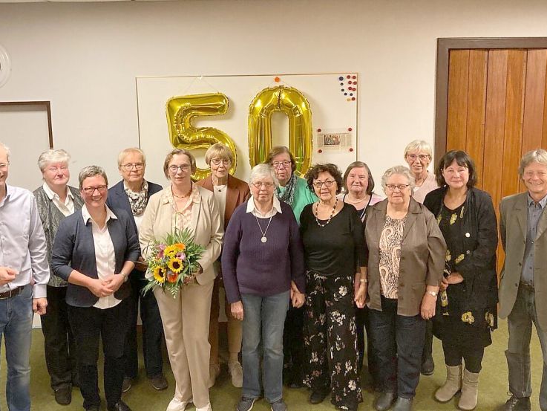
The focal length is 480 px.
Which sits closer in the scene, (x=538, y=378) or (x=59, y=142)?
(x=538, y=378)

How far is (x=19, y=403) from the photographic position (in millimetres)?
2707

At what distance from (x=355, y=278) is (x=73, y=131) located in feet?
8.72

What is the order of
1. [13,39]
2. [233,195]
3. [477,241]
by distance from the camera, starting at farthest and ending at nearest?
[13,39], [233,195], [477,241]

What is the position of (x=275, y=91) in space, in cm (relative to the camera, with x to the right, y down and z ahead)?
(2, -93, 391)

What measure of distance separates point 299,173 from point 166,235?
1498mm

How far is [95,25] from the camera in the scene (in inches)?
153

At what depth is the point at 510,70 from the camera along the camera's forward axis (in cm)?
404

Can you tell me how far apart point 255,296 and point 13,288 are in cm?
131

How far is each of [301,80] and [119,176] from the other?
1.75m

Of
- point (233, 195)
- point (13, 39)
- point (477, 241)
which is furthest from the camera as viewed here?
point (13, 39)

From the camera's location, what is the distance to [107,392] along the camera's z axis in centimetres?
289

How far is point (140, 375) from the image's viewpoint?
3.45m

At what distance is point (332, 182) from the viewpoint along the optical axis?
278 centimetres

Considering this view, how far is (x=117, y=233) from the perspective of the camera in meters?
2.74

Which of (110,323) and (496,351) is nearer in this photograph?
(110,323)

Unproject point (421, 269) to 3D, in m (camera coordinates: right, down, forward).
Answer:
(0.83, 0.36, 2.70)

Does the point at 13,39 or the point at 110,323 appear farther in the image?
the point at 13,39

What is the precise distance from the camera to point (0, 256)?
245 centimetres

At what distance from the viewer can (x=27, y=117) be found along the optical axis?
4.00m

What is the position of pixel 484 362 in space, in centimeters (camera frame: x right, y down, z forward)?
(156, 116, 354)

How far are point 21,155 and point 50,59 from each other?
84 centimetres

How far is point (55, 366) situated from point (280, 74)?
2769mm
